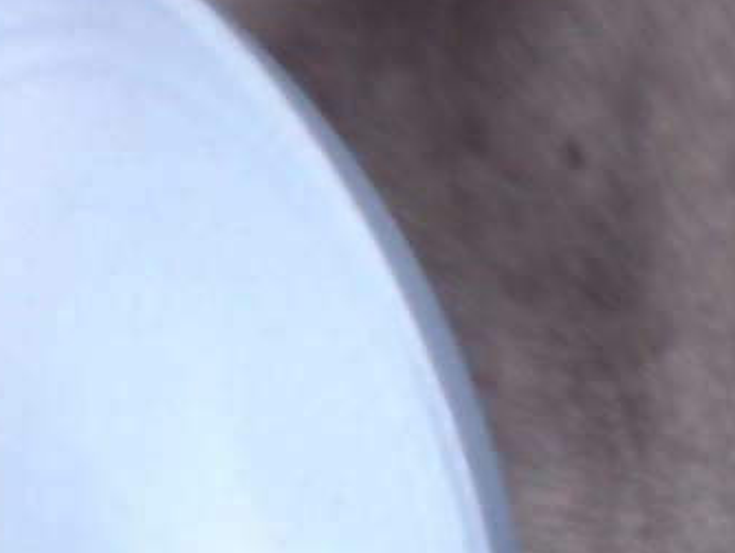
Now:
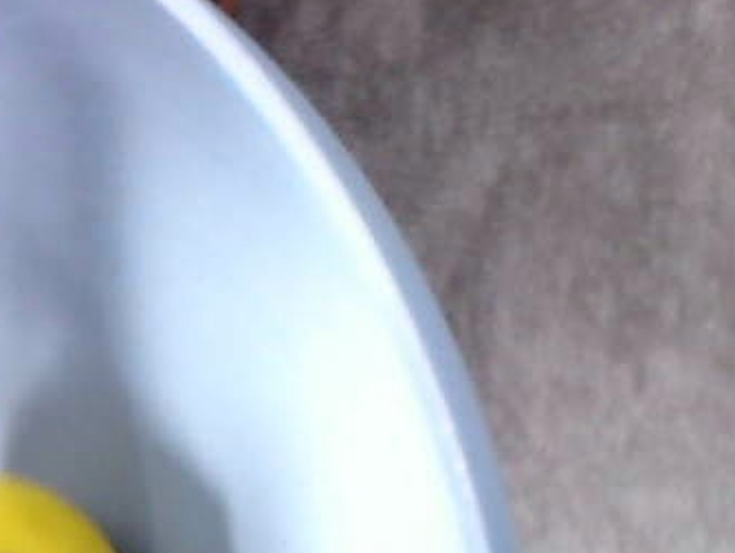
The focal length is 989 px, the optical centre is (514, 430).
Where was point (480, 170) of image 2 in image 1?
hidden
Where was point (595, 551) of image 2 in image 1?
out of view
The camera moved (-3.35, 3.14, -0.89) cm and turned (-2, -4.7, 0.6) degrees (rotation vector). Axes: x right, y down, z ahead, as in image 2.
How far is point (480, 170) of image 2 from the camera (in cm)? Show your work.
Same point in image 1: hidden, so can't triangulate
Depth ≈ 26.9 cm
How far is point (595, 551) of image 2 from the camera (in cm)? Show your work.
Same point in image 1: out of view, so can't triangulate
Depth ≈ 25.5 cm
